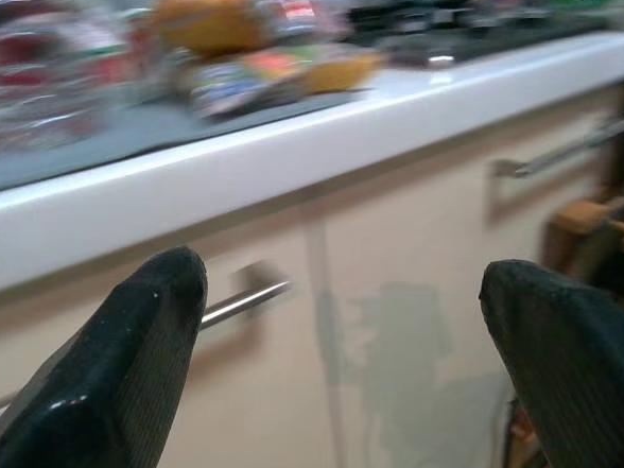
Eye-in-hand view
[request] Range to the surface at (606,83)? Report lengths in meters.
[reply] 0.429
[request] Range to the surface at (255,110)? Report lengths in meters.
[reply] 0.250
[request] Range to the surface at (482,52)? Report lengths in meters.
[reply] 0.371
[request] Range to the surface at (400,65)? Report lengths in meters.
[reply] 0.355
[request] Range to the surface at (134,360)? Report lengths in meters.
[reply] 0.064
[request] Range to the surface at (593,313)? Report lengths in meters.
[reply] 0.068
